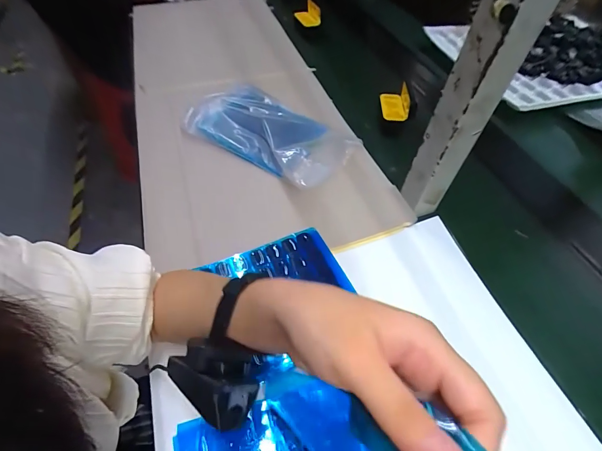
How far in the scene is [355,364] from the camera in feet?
0.42

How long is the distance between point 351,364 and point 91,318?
0.21 metres

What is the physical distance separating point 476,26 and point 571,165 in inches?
24.00

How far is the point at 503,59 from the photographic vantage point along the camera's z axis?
277 mm

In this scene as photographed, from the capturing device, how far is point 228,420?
7.36 inches

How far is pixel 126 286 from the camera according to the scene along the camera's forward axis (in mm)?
265

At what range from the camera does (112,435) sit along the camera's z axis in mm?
276

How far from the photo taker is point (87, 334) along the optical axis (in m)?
0.25

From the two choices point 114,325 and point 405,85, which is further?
point 405,85

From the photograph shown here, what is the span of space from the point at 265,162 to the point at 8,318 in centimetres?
38.4

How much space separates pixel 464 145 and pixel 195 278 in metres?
0.32

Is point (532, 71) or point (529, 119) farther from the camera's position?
point (532, 71)

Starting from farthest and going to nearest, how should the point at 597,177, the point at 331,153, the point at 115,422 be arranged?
the point at 597,177, the point at 331,153, the point at 115,422

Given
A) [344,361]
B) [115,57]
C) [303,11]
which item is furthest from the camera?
[303,11]

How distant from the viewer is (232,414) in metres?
0.19

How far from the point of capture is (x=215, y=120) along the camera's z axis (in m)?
0.60

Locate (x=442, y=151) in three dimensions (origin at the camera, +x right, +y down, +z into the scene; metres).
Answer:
(0.158, -0.083, 0.359)

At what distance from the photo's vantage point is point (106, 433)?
0.27 metres

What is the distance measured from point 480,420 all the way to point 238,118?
1.822 ft

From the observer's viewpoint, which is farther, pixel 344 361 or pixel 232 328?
pixel 232 328

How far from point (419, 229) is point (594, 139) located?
1.669 feet

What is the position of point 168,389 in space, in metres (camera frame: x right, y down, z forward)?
(-0.131, 0.162, 0.317)

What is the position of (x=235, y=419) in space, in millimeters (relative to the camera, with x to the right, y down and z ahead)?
(-39, 115, 190)
